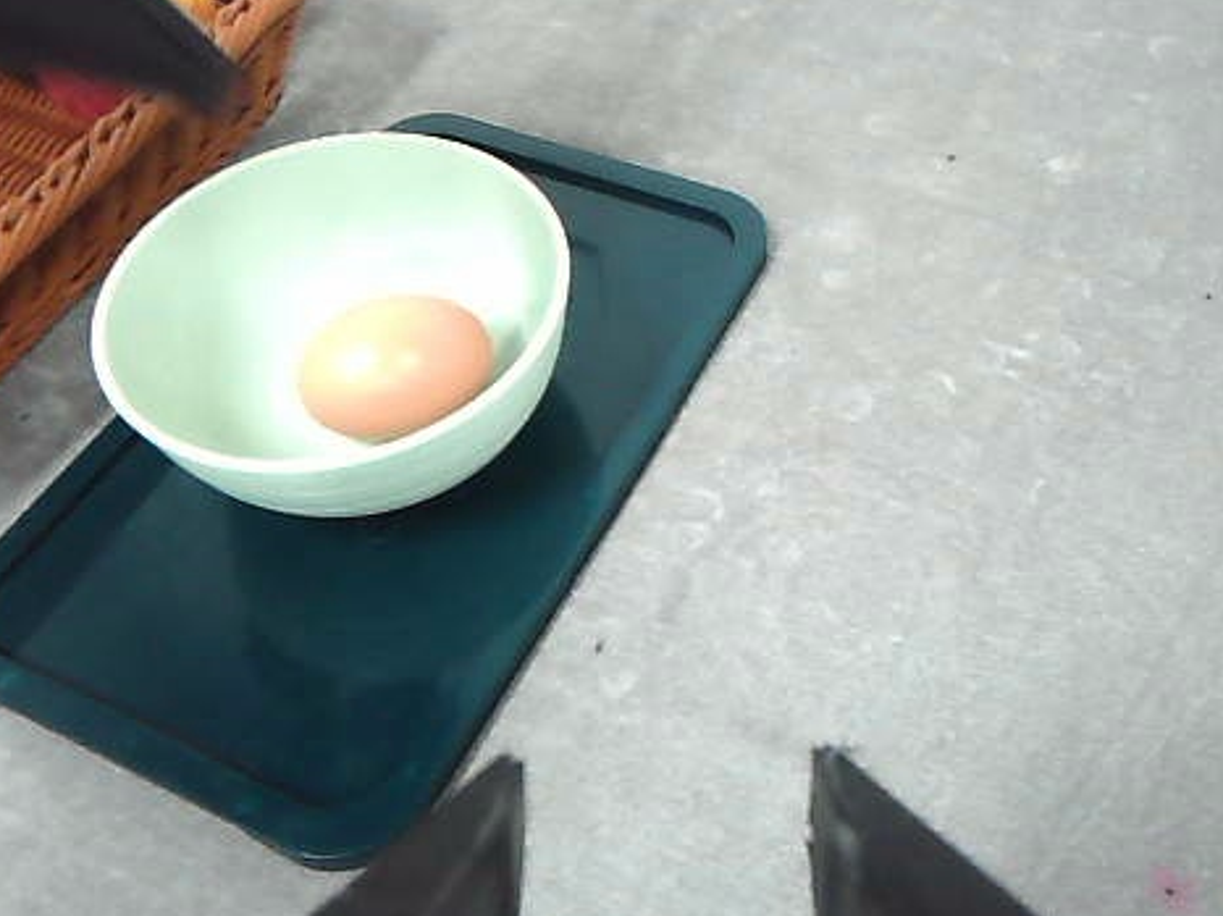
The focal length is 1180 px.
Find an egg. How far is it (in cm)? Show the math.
Pixel: (397, 363)
Endpoints: (305, 408), (479, 321)
Size in pixels = √((479 − 305)² + (408 − 321)²) = 195 px
Physical size ≈ 5.8 cm
Depth = focal length × physical size ÷ size in pixels = 1180 × 5.8 ÷ 195 = 35.1 cm
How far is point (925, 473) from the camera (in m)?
0.37
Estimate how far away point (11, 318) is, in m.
0.40
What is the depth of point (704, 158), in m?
0.46
